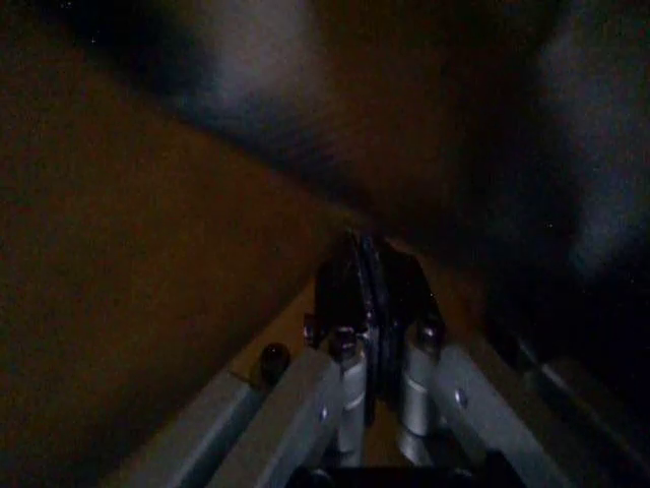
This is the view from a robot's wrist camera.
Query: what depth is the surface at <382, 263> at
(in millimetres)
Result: about 121 millimetres
